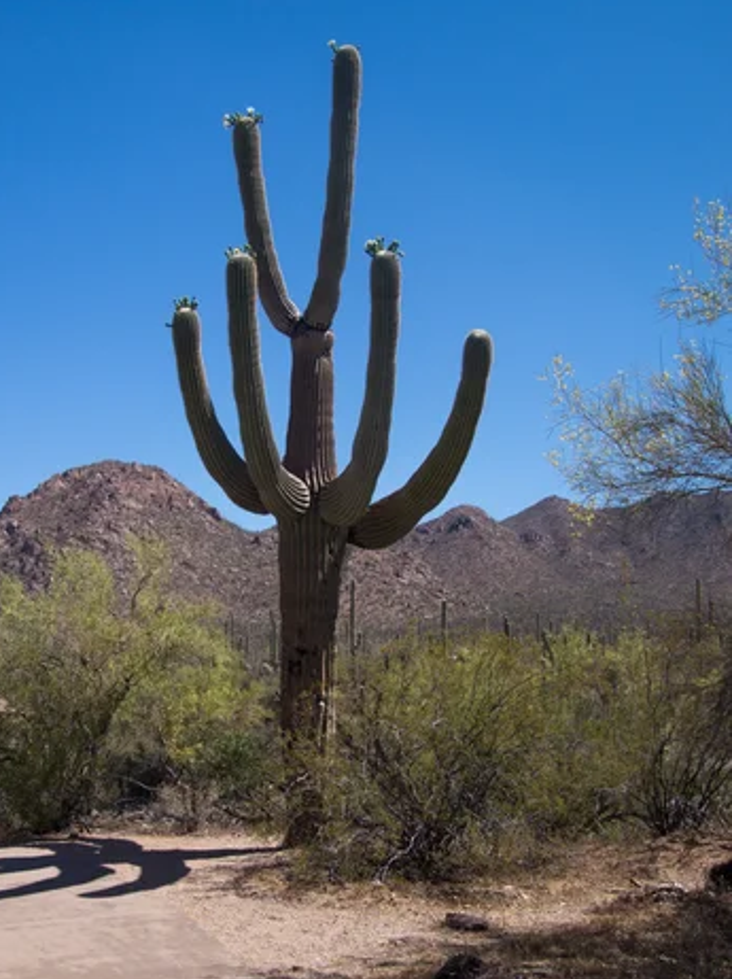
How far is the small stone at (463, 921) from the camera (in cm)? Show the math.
Edge pixels: (443, 918), (489, 928)
Real span ≈ 36.0 cm
Span in the image = √((489 - 443)² + (928 - 918)²) = 47 px
Focal length ≈ 1220 px
Depth = focal length × real span / span in the image = 1220 × 36.0 / 47 = 934.5 cm
